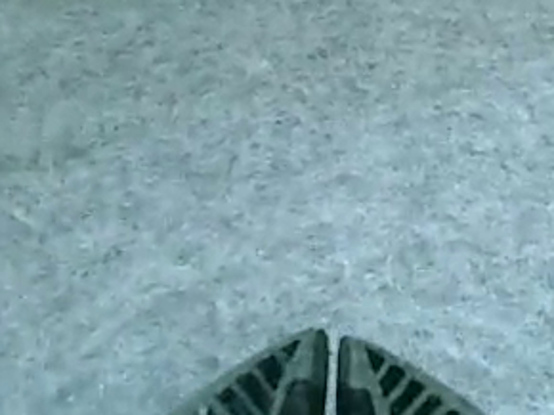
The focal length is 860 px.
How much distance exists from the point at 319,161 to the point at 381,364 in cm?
12.5

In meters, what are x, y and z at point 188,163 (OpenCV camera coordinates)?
(-0.025, -0.012, 0.246)

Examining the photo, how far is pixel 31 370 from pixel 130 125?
7.9 cm

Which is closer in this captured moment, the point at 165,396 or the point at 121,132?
the point at 165,396

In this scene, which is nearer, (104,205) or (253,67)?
(104,205)

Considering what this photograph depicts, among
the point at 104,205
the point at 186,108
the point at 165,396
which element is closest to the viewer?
the point at 165,396

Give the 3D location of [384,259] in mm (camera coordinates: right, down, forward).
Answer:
(28, 13, 221)

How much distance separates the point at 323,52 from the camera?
10.75 inches

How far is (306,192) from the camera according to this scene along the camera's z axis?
0.777 ft

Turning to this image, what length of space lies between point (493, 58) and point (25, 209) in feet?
0.477

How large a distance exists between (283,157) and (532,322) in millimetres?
84

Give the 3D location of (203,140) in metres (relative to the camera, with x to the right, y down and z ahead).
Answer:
(-0.021, -0.019, 0.251)

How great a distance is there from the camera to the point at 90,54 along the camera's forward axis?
10.92 inches

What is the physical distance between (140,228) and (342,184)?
5.5 centimetres

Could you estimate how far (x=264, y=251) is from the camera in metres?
0.225

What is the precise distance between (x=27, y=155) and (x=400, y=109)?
10.7 cm

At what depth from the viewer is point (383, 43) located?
0.900 ft

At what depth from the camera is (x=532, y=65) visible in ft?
0.866

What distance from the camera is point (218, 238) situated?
0.229 meters

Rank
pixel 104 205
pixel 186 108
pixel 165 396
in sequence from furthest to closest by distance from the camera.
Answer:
pixel 186 108 > pixel 104 205 > pixel 165 396

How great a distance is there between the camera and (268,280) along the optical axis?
0.220m

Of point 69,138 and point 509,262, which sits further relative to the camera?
point 69,138

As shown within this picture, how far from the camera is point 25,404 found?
0.204 metres
